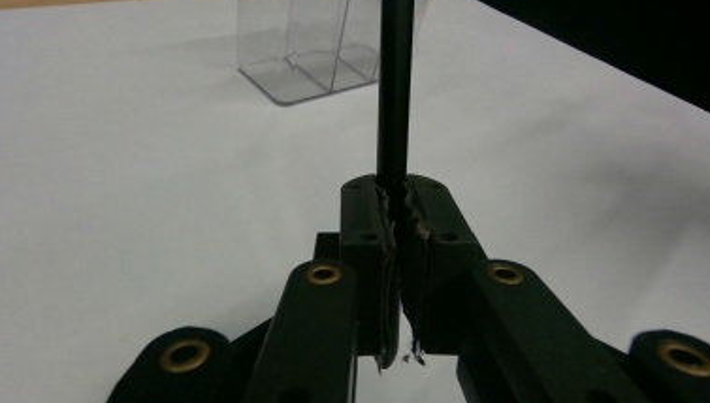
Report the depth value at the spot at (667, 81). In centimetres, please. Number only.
53.5
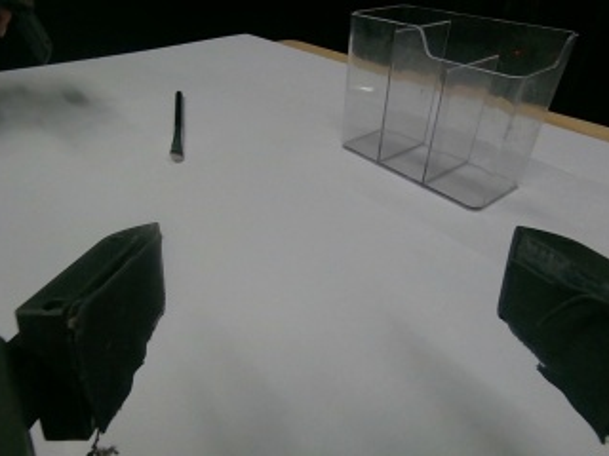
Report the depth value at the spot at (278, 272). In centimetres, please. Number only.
22.0
